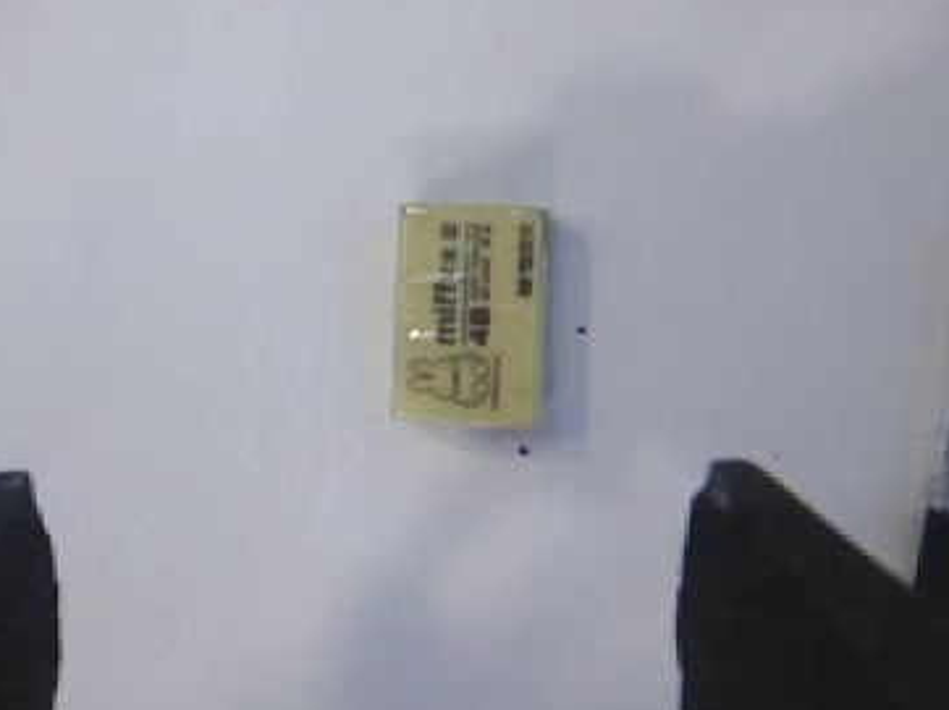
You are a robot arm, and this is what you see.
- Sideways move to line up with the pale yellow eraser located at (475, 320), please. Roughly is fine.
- 0.02 m to the right
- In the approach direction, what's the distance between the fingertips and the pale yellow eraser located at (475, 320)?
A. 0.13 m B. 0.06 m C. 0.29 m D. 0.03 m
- B.
